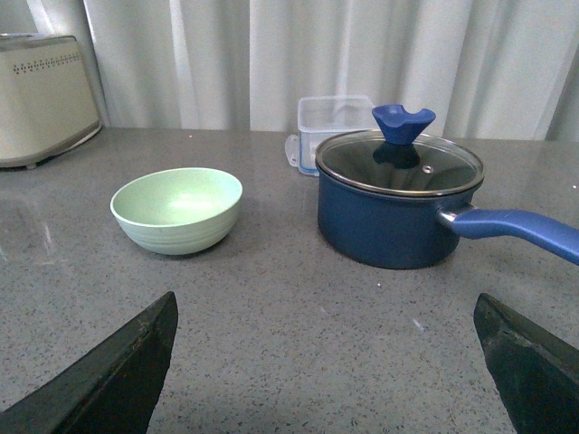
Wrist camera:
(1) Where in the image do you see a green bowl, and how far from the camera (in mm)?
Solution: (178, 208), 427 mm
